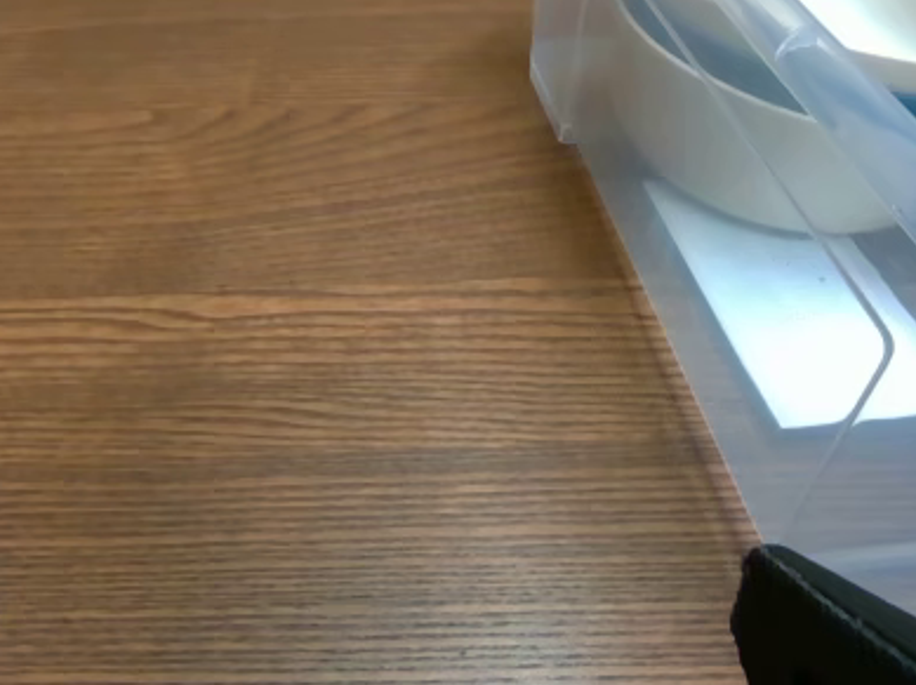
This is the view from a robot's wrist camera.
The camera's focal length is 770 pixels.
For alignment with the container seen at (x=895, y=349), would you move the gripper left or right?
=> Right, I think.
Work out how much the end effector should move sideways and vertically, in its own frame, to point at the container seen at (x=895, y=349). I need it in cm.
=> Move the gripper 18.7 cm to the right and 6.1 cm down.
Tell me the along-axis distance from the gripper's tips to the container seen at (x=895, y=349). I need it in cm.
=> 16.3 cm or so.
